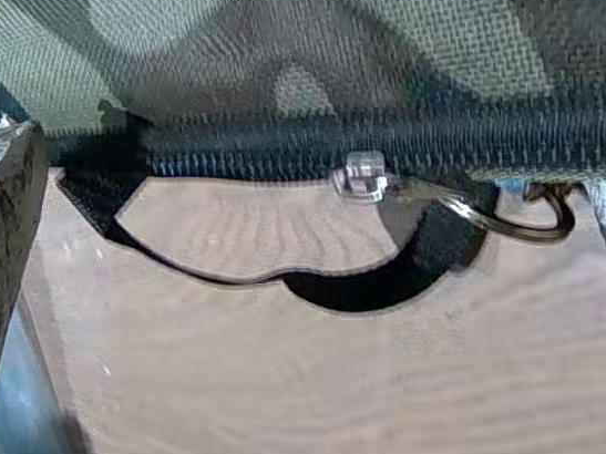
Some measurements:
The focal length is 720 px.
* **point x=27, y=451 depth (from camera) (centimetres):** 51
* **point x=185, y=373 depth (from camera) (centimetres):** 41
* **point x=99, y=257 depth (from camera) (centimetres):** 43
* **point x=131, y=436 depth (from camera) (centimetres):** 47
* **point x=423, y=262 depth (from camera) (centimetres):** 29
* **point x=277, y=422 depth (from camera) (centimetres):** 38
